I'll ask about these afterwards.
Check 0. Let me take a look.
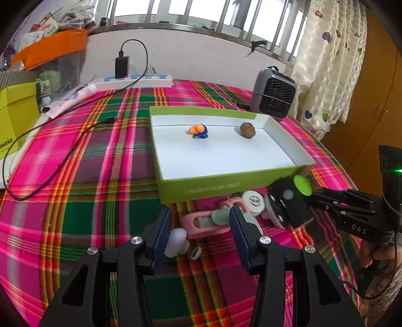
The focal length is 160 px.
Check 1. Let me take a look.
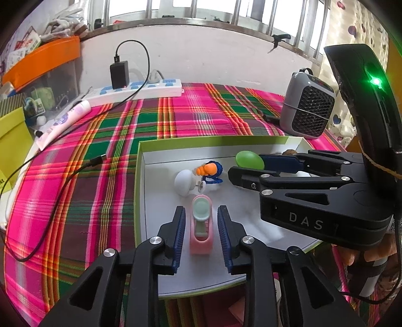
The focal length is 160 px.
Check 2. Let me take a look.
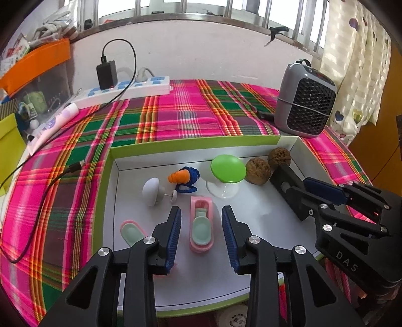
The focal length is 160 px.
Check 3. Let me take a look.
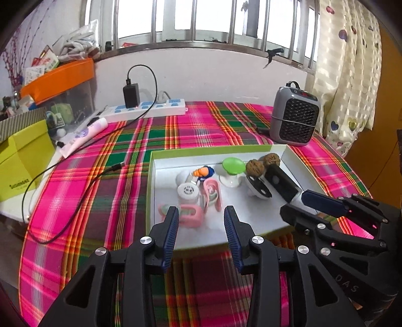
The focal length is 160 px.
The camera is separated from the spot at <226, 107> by forty-seven centimetres.
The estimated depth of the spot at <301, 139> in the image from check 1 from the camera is twenty-one centimetres.
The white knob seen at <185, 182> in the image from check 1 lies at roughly fourteen centimetres from the camera.
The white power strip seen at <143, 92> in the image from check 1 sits thirty centimetres from the camera.
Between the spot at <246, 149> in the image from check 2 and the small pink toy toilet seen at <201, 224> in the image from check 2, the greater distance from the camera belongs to the spot at <246, 149> in the image from check 2.
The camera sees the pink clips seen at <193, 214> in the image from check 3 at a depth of sixteen centimetres.
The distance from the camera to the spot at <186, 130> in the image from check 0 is twenty-four centimetres.
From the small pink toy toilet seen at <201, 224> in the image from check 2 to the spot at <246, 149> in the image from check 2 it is eleven centimetres.
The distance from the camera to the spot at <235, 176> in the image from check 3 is twenty-two centimetres.
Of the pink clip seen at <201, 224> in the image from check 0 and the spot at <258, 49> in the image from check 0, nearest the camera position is the pink clip seen at <201, 224> in the image from check 0.
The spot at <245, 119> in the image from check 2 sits twenty-six centimetres from the camera.
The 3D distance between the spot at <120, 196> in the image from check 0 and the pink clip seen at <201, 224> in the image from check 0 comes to nine centimetres.
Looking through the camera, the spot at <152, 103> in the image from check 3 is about thirty-seven centimetres away.
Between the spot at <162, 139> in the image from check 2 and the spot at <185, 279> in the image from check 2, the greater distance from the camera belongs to the spot at <162, 139> in the image from check 2.
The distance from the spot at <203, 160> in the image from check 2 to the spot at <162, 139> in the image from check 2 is seven centimetres.
